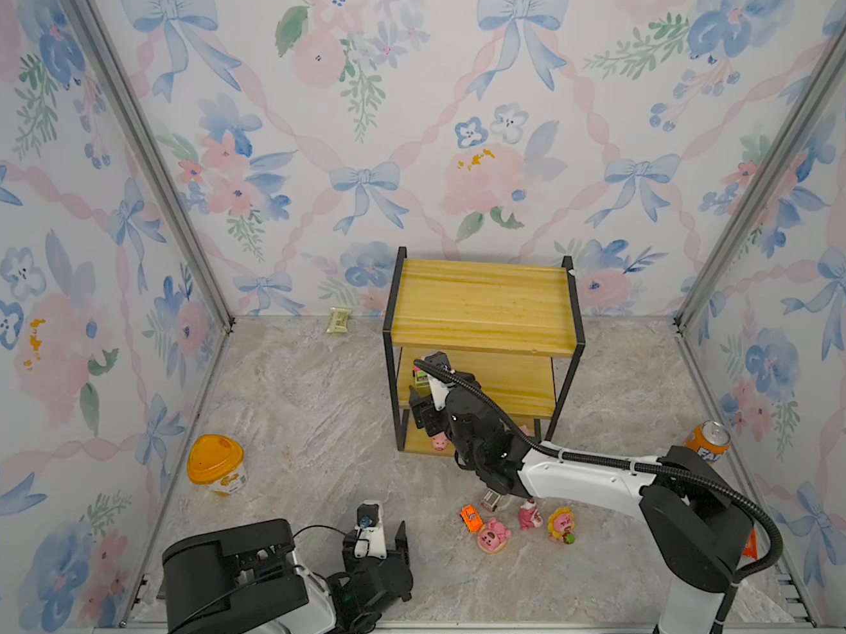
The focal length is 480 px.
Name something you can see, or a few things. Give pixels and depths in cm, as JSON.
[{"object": "orange soda can", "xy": [710, 439], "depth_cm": 88.3}, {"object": "orange lid plastic jar", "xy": [215, 461], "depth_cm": 85.4}, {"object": "pink bear sunflower toy", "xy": [562, 524], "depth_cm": 84.7}, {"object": "small green packet", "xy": [338, 323], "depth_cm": 119.9}, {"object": "pink bear donut toy", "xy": [493, 539], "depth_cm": 84.6}, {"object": "pink bear cream toy", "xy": [530, 516], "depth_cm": 86.2}]
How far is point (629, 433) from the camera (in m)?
1.020
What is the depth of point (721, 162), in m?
0.939
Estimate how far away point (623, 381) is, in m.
1.105
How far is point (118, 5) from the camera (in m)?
0.742
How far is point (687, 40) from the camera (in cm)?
78.9
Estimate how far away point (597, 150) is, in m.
0.925
